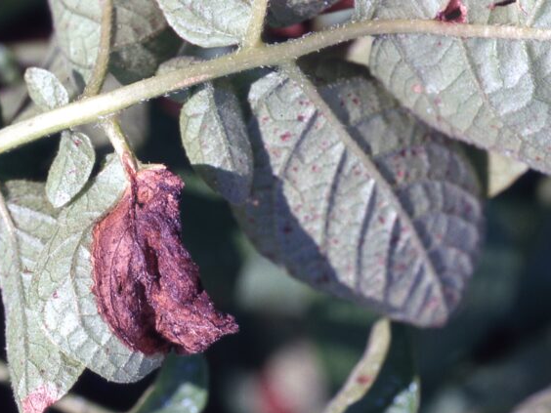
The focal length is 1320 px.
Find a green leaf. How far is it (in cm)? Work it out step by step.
Pixel: (360, 194)
Endpoints: (256, 83), (457, 304)
Span in pixels = sqrt((457 - 256)^2 + (304 - 83)^2) = 299 px
Real span: about 6.1 cm
Depth = focal length * real span / span in pixels = 1320 * 6.1 / 299 = 26.9 cm
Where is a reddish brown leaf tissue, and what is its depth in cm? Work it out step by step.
Pixel: (153, 272)
Endpoints: (132, 175), (179, 352)
Span in pixels = sqrt((179 - 132)^2 + (352 - 175)^2) = 183 px
Real span: about 3.3 cm
Depth = focal length * real span / span in pixels = 1320 * 3.3 / 183 = 23.8 cm
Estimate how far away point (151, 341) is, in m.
0.239
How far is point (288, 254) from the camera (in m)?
0.274
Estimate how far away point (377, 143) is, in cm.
26.5
